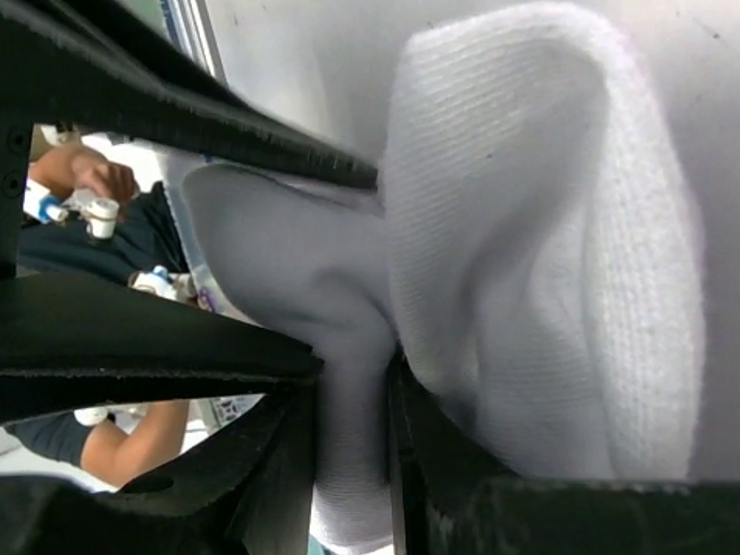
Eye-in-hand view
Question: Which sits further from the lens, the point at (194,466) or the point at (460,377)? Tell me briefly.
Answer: the point at (460,377)

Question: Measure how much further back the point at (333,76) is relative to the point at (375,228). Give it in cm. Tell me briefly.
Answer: 3.3cm more distance.

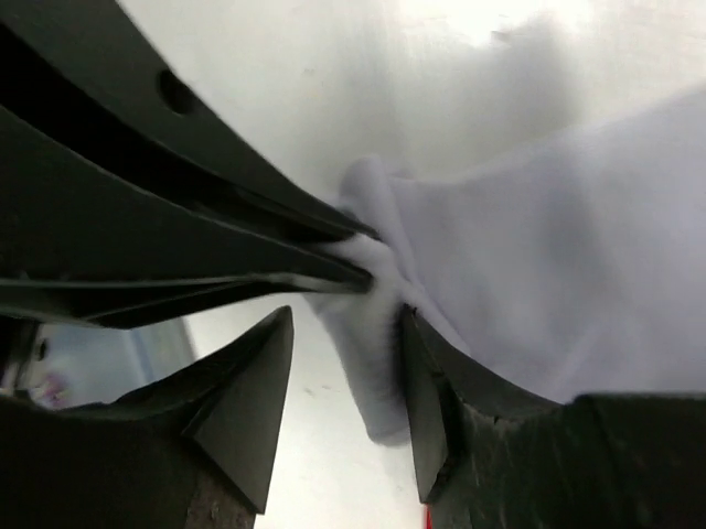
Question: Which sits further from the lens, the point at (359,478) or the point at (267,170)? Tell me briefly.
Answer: the point at (359,478)

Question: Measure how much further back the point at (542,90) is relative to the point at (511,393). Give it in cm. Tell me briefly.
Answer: 4.1cm more distance.

